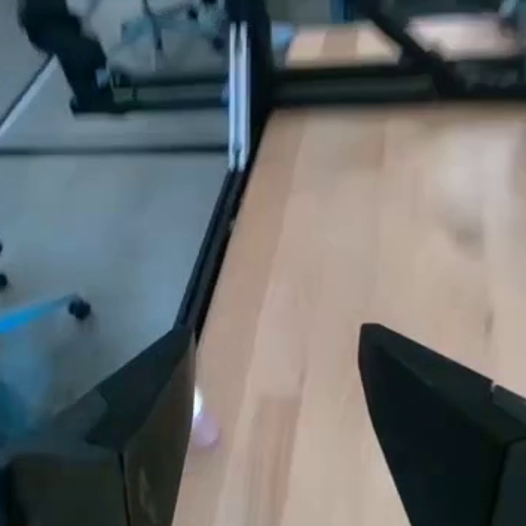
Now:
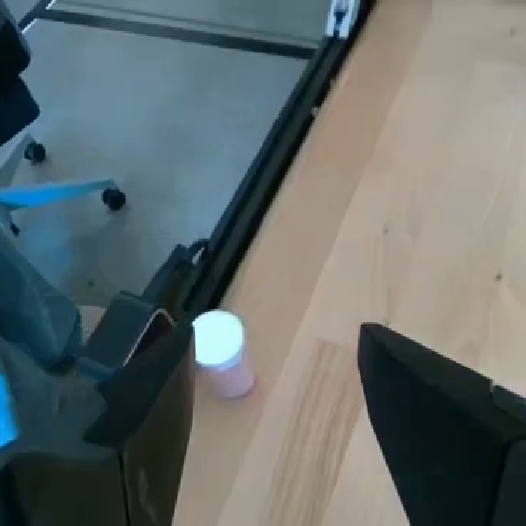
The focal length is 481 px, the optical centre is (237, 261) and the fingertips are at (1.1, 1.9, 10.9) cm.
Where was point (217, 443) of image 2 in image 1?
[200, 483]
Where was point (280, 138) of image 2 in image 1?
[209, 249]
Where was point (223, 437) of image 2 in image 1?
[201, 478]
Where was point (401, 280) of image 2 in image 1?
[310, 338]
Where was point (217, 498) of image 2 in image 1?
[206, 524]
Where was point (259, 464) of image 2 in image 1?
[231, 492]
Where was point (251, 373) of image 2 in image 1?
[216, 426]
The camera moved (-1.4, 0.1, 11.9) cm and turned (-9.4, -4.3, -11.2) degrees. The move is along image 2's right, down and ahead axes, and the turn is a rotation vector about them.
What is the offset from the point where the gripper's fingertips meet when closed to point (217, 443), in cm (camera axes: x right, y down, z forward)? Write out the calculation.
In image 1: (200, 483)
Lens distortion: small
Corrected for the turn = (200, 483) rotated by (9.4, 4.3, 11.2) degrees = (205, 386)
Disparity in y = 386 − 443 = -57 px
Pixels from centre = 386 − 261 = 125 px
Depth = (focal length × move down − pixels from centre × move ahead) / disparity = (481 × 0.1 − 125 × 11.9) / (-57) = (48.1 − 1487.5) / (-57) = -1439.4 / (-57) = 25.3 cm
Right of the camera = (x − centre x) × depth / focal length = (217 − 237) × 25.3 / 481 = -1.1 cm
Down from the camera = (y − centre y) × depth / focal length = (443 − 261) × 25.3 / 481 = 9.6 cm
From the fingertips = (right, down, depth) − fingertips = (-1.1, 9.6, 25.3) − (1.1, 1.9, 10.9) = (-2.2, 7.7, 14.4) cm
Between the fingers? no
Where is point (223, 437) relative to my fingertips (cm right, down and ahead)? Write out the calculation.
In image 1: (201, 478)
Lens distortion: small
Corrected for the turn = (201, 478) rotated by (9.4, 4.3, 11.2) degrees = (207, 382)
Disparity in y = 382 − 437 = -55 px
Pixels from centre = 382 − 261 = 121 px
Depth = (focal length × move down − pixels from centre × move ahead) / disparity = (481 × 0.1 − 121 × 11.9) / (-55) = (48.1 − 1439.9) / (-55) = -1391.8 / (-55) = 25.3 cm
Right of the camera = (x − centre x) × depth / focal length = (223 − 237) × 25.3 / 481 = -0.7 cm
Down from the camera = (y − centre y) × depth / focal length = (437 − 261) × 25.3 / 481 = 9.3 cm
From the fingertips = (right, down, depth) − fingertips = (-0.7, 9.3, 25.3) − (1.1, 1.9, 10.9) = (-1.8, 7.4, 14.4) cm
Between the fingers? no
